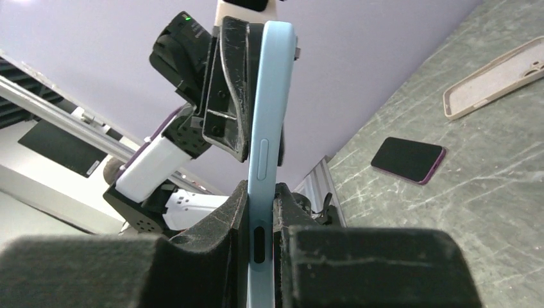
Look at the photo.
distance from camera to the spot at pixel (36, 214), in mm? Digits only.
2794
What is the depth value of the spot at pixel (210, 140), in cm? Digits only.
24.0
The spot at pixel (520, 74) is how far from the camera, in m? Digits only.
0.395
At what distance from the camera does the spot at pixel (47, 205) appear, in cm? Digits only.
288.0
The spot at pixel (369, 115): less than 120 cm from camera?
Yes
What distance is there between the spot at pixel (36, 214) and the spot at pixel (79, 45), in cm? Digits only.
303.1
